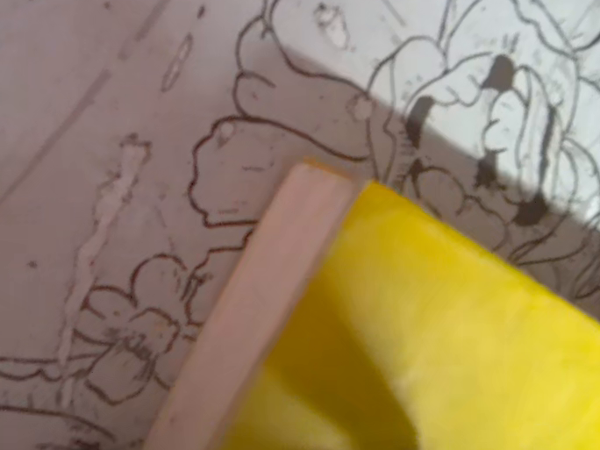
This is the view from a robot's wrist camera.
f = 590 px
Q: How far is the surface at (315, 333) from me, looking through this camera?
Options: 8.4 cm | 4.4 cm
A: 8.4 cm
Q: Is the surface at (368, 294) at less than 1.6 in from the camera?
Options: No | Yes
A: No
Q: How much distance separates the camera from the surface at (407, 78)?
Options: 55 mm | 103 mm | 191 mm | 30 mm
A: 103 mm
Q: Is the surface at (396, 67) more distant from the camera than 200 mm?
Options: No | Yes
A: No
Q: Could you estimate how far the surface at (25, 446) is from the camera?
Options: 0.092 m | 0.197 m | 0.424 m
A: 0.092 m
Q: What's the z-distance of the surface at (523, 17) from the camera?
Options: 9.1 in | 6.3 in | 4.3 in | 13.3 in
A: 4.3 in
